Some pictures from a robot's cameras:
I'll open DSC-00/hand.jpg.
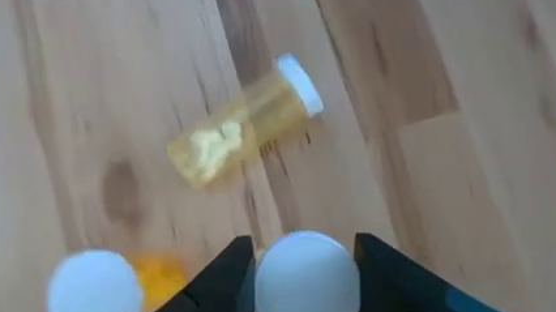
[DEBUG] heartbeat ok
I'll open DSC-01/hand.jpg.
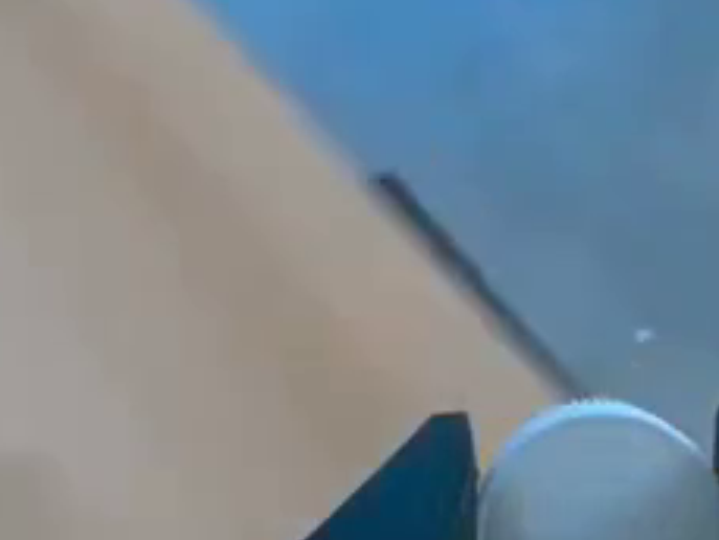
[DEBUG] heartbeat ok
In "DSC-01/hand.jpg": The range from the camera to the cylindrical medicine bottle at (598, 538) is nine centimetres.
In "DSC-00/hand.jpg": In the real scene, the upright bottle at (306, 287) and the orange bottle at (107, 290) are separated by six centimetres, point to point.
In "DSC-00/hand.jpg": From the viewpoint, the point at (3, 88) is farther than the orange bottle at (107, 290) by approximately eight centimetres.
